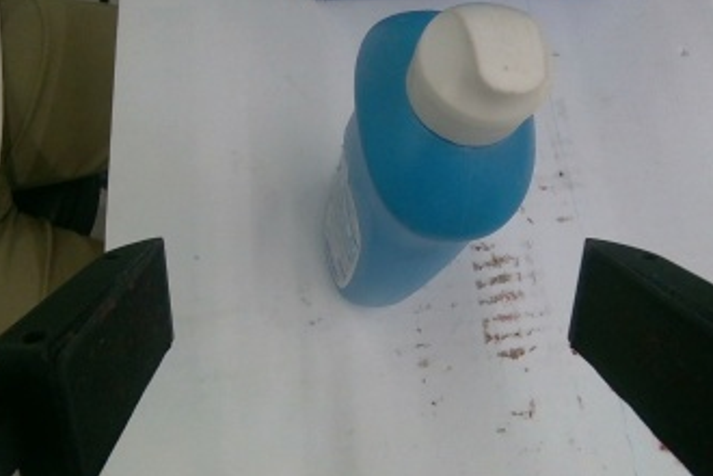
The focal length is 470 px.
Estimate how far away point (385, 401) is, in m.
0.266
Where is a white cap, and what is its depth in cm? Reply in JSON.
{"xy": [476, 81], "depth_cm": 9.9}
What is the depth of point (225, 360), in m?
0.267
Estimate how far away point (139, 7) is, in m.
0.325
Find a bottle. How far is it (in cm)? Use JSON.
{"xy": [452, 65], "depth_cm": 10.3}
